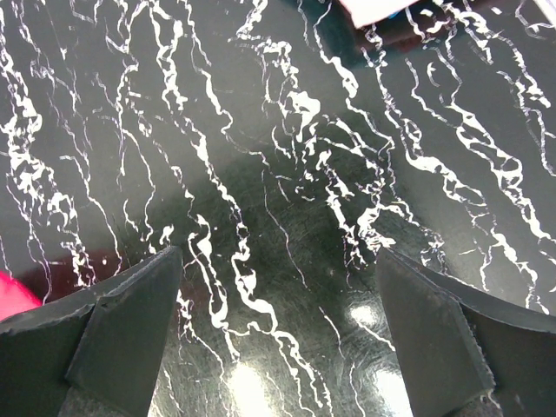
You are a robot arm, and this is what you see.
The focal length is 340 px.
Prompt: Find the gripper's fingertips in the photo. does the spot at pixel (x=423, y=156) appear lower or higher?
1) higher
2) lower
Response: 1

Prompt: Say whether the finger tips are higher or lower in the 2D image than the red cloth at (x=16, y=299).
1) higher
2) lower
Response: 1

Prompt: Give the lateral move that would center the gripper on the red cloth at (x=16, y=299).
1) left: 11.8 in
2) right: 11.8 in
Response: 1

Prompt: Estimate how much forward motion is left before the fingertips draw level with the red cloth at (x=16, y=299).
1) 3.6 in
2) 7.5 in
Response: 1

